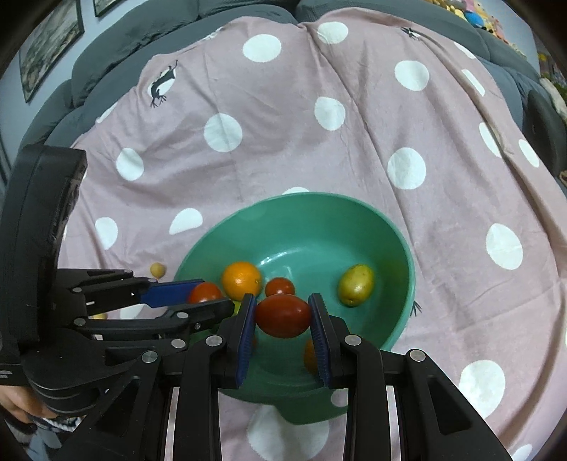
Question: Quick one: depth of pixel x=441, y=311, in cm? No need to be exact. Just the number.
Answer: 19

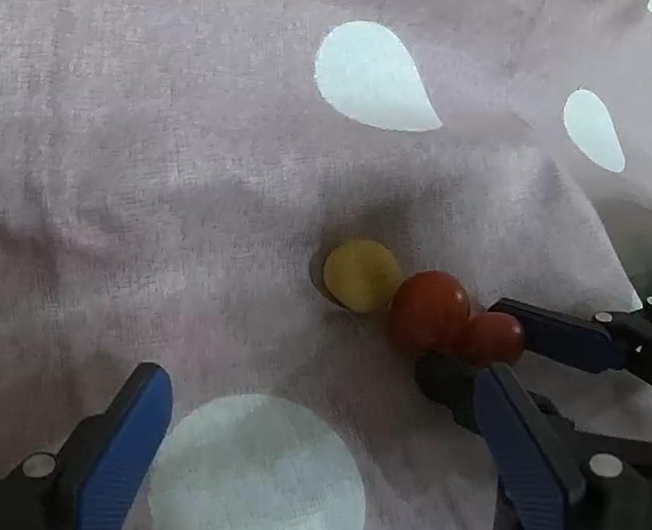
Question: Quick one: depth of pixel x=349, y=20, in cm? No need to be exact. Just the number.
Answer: 19

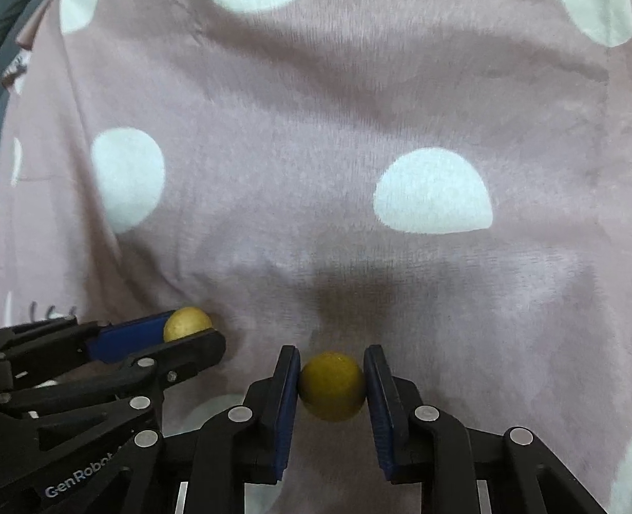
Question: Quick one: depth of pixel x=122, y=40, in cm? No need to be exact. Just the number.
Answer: 16

